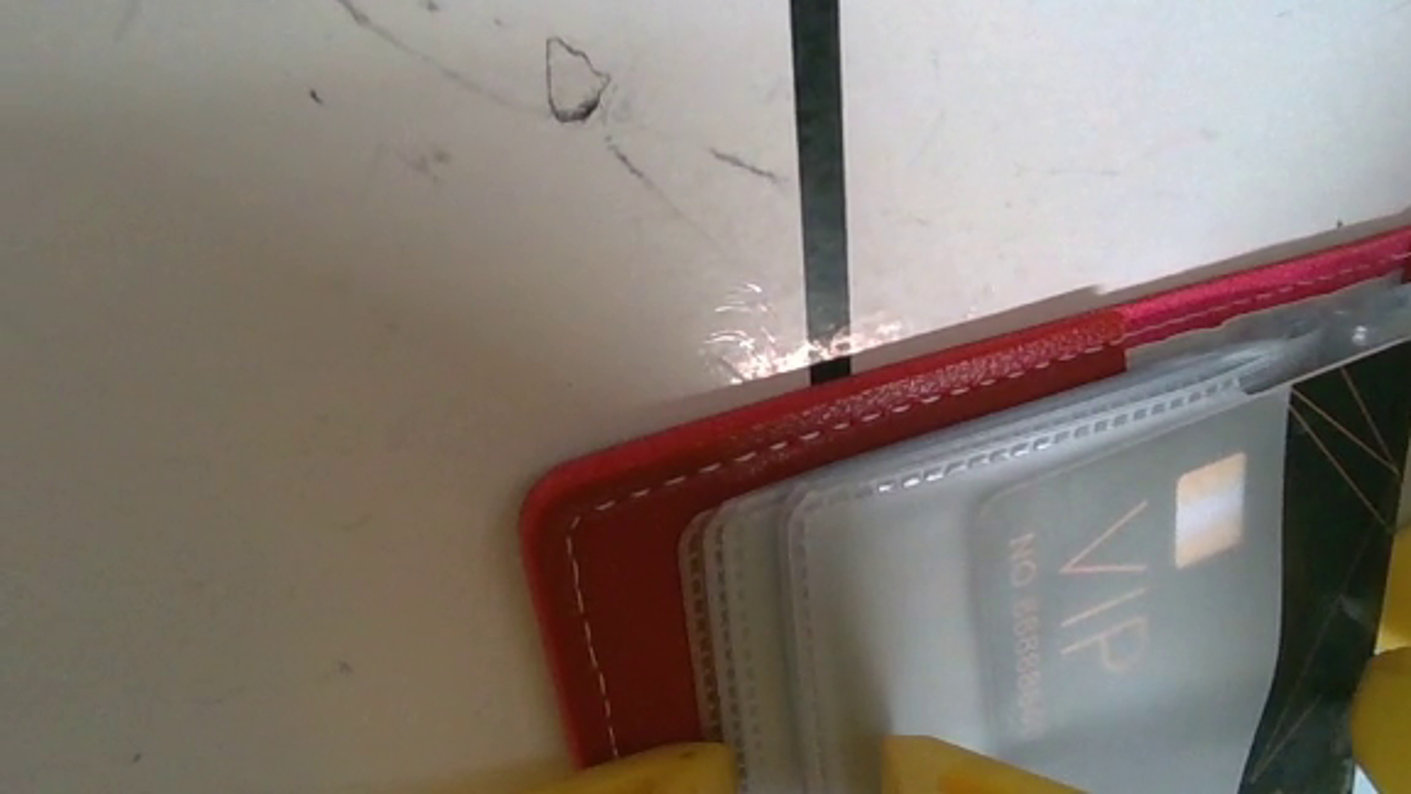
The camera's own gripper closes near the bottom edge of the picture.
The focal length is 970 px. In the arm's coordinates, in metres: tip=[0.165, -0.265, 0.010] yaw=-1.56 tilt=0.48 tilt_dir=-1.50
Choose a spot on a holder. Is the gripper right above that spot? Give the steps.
Holder: pixel (613, 569)
Where the gripper would land: (793, 780)
Gap right in the picture ≈ -0.016 m
Gap up in the picture ≈ 0.027 m
Picture right, in the arm's axes = (cos(yaw), sin(yaw)) = (cos(-1.56), sin(-1.56)) = (0.011, -1.000)
Picture up, in the arm's axes = (-sin(yaw), cos(yaw)) = (1.000, 0.011)
Move = gap right × picture right + gap up × picture up = -0.016 × (0.011, -1.000) + 0.027 × (1.000, 0.011) = (0.027, 0.016) m
Target = tip + move = (0.165, -0.265) + (0.027, 0.016) = (0.192, -0.249) m
Length of the move = √(0.027² + 0.016²) = 0.031 m
Lined up (within 0.02 m)? 0.031 ≥ 0.02, so no
